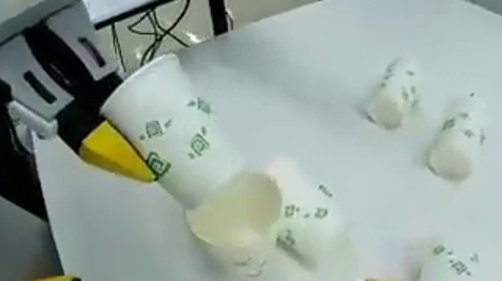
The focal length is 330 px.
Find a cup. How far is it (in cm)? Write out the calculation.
Pixel: (161, 113)
Edge pixels: (130, 74), (220, 185)
Span in pixels = √((220 - 130)² + (185 - 74)²) = 143 px
Actual span ≈ 8.2 cm
Distance = focal length × actual span / span in pixels = 330 × 8.2 / 143 = 18.9 cm
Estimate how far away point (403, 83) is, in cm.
37.7
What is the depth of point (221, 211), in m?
0.215
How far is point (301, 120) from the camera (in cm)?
44.5
